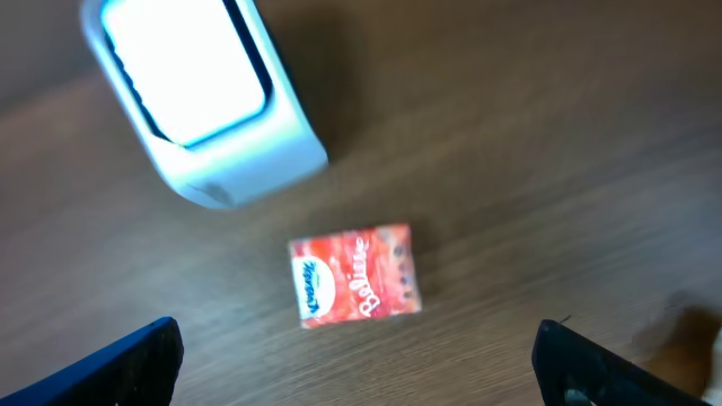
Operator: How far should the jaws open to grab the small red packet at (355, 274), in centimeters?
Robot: 7.1 cm
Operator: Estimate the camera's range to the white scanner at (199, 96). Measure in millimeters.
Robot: 195 mm
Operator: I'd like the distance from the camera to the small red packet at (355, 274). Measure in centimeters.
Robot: 21.1 cm
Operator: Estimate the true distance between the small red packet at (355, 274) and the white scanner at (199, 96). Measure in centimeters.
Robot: 13.0 cm
